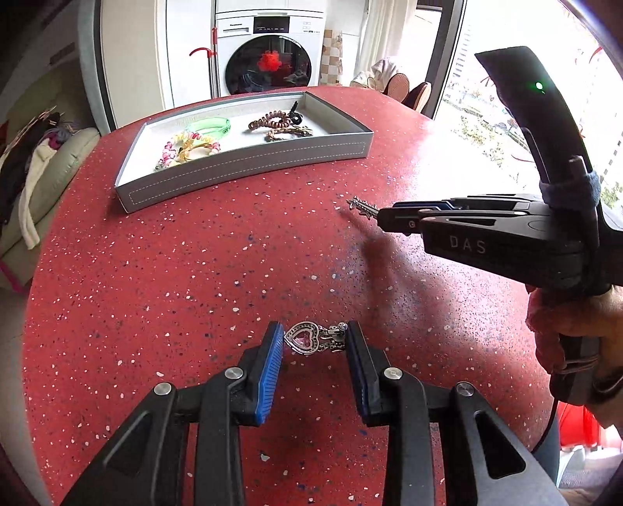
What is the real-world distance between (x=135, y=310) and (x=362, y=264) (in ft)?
0.571

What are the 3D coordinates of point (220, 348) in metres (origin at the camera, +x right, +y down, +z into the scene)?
(-0.056, 0.050, 0.131)

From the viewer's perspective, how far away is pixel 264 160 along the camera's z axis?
0.731 ft

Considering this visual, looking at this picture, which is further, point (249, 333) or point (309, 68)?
point (309, 68)

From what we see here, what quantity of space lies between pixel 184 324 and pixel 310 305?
0.278 ft

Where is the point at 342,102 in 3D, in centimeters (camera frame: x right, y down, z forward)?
(6.1, -35.7, 43.5)

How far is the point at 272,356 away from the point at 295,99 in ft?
1.406

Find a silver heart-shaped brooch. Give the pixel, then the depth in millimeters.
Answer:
(313, 341), 123 millimeters

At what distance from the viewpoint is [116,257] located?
0.161 m

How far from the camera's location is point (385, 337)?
145 millimetres

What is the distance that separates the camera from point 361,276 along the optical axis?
6.73 inches

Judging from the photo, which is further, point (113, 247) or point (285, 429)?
point (113, 247)

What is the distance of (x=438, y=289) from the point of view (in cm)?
17.0

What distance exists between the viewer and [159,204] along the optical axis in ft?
0.658

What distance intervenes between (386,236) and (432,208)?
62 millimetres

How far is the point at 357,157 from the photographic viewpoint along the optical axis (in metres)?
0.270

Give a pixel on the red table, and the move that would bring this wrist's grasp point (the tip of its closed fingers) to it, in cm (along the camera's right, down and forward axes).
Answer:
(175,272), offset (-10.3, -3.0, 2.8)

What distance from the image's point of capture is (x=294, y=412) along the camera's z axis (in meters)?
0.114

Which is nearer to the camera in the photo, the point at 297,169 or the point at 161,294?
the point at 161,294
